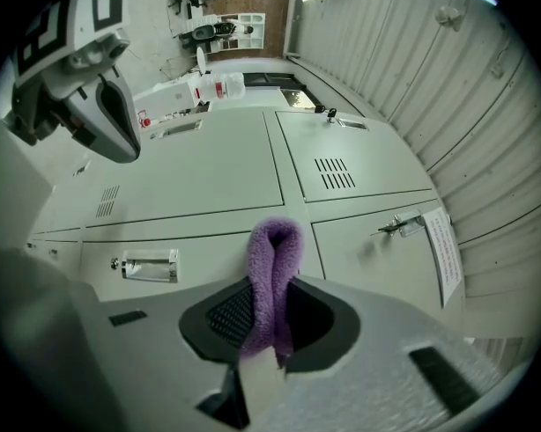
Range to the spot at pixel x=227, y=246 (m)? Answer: Depth: 0.157 m.
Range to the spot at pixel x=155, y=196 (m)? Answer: Depth: 0.174 m.
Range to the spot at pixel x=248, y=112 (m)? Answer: Depth: 0.268 m.
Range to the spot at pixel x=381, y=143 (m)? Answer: Depth: 0.269 m.
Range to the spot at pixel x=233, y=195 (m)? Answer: Depth: 0.183 m.
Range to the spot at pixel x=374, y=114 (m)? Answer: Depth: 1.044 m.
